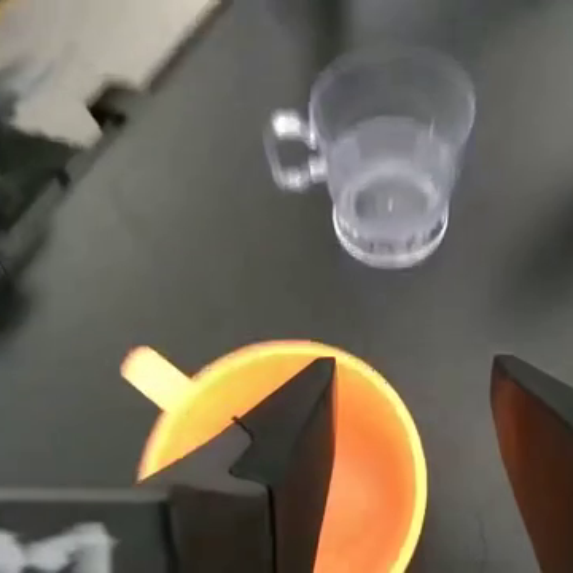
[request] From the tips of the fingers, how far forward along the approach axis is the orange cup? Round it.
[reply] 6 cm
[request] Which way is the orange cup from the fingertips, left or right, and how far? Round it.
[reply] 5 cm to the left
